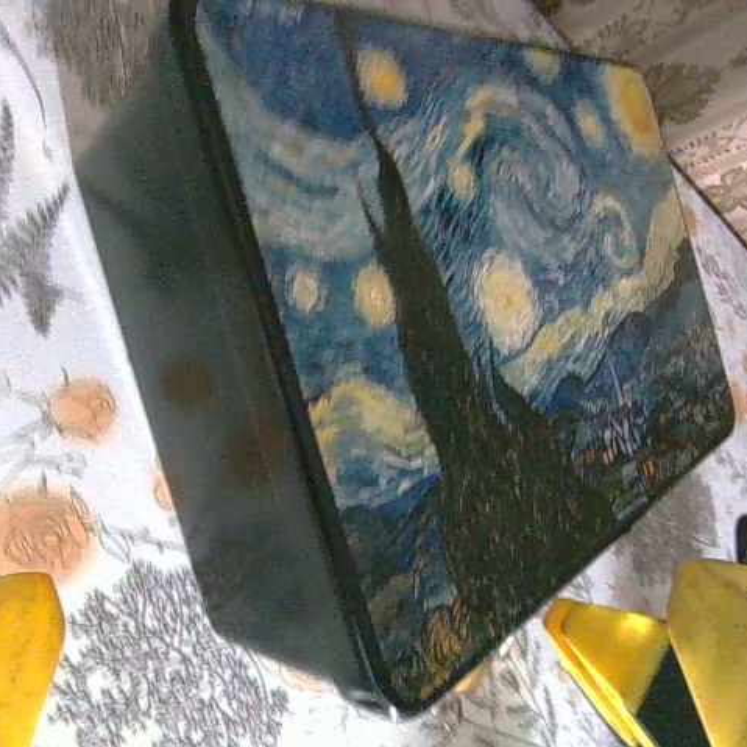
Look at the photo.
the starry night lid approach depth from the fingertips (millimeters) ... 115
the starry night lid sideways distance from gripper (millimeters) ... right by 31
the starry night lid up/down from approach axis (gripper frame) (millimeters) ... up by 39
